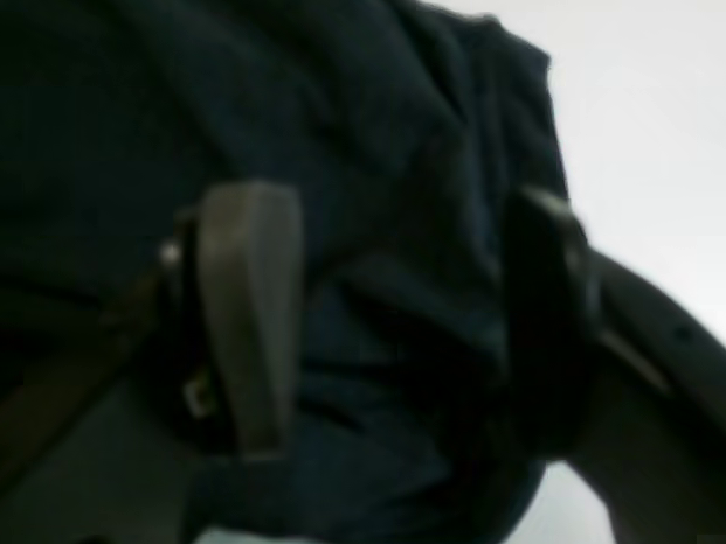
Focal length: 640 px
Which object has the greater depth, the surface at x=352, y=190 or the surface at x=696, y=478?
The surface at x=352, y=190.
Could you estimate how far the surface at x=92, y=46 is from the camera in inches?
6.2 in.
Tell me the distance from the camera to the surface at x=400, y=404. (Unit: inches)
6.2 in.
Say the depth of the surface at x=350, y=363. (Unit: inches)
6.1 in.
